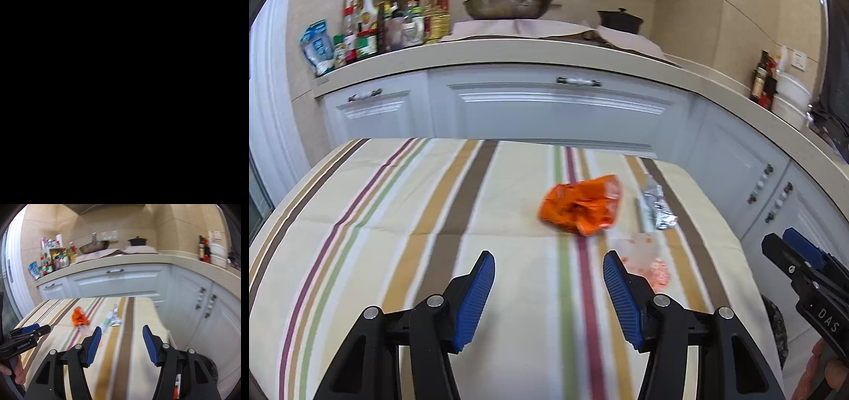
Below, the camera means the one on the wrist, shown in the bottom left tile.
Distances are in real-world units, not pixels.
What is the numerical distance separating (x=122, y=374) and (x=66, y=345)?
171 mm

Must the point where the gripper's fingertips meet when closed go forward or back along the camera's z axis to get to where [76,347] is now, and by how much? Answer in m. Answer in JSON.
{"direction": "back", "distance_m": 0.057}

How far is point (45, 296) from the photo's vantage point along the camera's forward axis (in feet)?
2.231

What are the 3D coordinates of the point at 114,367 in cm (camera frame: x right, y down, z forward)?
(-1.4, 12.6, 15.8)

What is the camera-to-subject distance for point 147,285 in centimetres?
66.7

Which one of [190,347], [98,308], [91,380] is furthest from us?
[190,347]

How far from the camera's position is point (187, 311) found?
46.6cm

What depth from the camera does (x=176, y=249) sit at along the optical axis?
1.907 ft

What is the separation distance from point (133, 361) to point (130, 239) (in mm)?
932

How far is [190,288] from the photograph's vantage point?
15.93 inches

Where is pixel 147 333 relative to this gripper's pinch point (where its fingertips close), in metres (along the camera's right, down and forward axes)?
(0.028, -0.004, -0.029)

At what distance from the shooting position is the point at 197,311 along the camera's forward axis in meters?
0.361

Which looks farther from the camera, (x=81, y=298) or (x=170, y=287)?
(x=170, y=287)

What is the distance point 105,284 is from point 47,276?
0.532 meters

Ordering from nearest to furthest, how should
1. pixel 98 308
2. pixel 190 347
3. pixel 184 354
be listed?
1. pixel 184 354
2. pixel 98 308
3. pixel 190 347

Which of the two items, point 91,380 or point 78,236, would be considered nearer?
point 91,380

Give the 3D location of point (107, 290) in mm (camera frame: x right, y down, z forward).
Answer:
(-106, -113, 677)

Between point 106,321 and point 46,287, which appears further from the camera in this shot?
point 46,287

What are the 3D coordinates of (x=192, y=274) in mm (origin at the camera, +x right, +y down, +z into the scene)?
(375, -162, 365)

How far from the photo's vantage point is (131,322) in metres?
0.271

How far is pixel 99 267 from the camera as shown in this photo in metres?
0.581

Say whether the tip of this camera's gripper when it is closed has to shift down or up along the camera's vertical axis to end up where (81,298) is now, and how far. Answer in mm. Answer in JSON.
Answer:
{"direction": "up", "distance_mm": 71}

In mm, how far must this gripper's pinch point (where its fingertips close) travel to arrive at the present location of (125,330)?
123

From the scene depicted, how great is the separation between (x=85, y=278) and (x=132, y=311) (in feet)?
1.608

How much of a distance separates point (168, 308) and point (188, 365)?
31.42 inches

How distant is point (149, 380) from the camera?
123 millimetres

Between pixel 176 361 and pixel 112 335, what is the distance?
0.195 m
